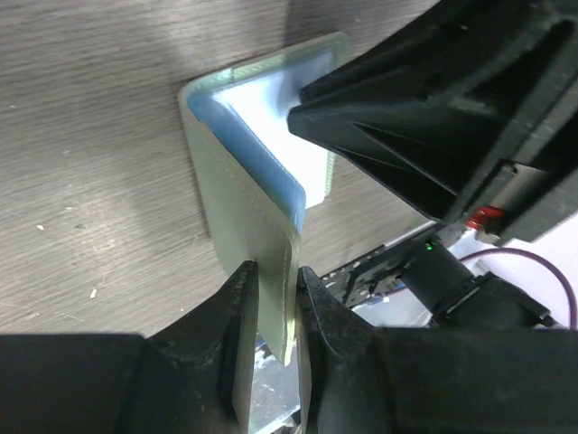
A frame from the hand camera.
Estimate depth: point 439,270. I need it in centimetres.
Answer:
41.6 cm.
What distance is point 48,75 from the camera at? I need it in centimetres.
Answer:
11.7 cm.
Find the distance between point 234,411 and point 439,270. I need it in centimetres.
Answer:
38.1 cm.
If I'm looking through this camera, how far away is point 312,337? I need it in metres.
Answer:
0.075 m.
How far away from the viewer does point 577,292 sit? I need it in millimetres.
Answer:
629 mm.
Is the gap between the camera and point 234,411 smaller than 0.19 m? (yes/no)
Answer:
Yes.
